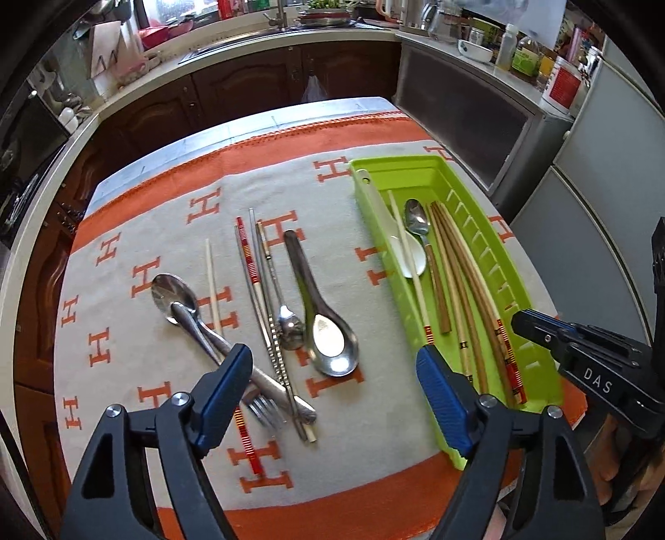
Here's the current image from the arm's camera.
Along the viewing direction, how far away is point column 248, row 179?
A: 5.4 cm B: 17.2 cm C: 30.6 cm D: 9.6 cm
C
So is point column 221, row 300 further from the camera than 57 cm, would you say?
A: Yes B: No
B
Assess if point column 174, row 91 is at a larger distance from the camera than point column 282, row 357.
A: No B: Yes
B
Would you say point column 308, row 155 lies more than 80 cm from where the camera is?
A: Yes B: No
B
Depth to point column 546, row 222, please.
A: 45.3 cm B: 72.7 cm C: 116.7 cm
A
